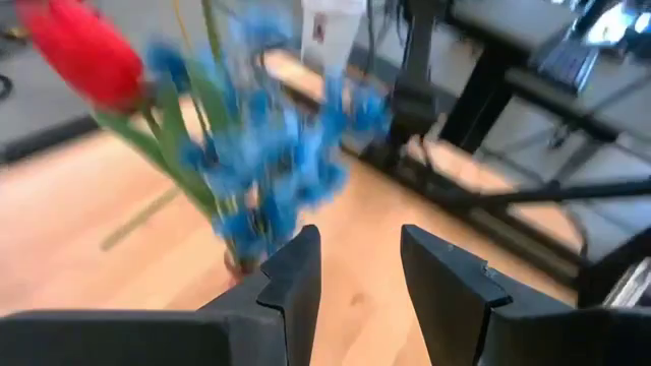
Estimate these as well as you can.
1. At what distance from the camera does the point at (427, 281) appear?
8.2 centimetres or so.
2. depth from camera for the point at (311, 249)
Close to 8.6 centimetres.
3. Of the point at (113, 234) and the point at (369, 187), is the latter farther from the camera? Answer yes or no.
yes
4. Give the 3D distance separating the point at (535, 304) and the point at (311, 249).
5.0 centimetres
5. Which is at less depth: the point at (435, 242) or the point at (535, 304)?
Looks like the point at (535, 304).
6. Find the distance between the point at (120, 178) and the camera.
Looks like 47.0 centimetres.
